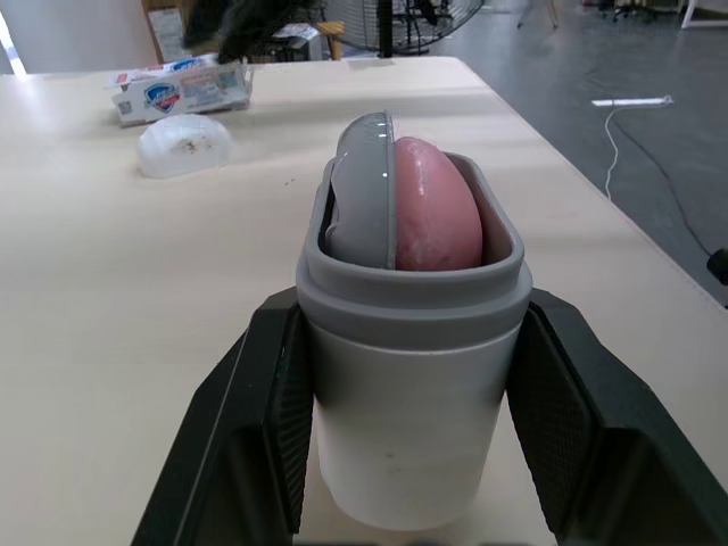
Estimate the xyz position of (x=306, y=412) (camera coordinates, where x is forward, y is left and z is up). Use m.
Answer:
(0.079, 0.010, -0.025)

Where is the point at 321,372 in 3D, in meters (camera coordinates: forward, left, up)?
(0.080, 0.008, -0.018)

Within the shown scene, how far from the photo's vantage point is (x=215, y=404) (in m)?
0.062

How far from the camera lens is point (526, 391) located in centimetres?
7.9

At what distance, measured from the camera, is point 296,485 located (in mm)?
71

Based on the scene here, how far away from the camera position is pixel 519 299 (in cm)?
7.0

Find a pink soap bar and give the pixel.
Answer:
[438, 216]

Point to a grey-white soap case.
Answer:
[408, 375]

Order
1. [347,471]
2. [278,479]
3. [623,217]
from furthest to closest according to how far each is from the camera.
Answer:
[623,217], [347,471], [278,479]

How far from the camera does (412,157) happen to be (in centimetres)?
8.0

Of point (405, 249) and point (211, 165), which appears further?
point (211, 165)

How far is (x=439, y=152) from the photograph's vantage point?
8.6cm

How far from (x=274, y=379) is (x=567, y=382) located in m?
0.042

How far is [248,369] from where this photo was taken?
2.59 inches

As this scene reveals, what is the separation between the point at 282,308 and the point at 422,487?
4.5cm

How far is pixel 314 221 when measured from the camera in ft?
0.258

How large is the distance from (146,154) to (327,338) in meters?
0.266

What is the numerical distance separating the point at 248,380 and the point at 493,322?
0.037m

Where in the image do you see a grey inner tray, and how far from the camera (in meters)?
(364, 192), 0.074 meters

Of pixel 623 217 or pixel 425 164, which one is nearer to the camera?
pixel 425 164
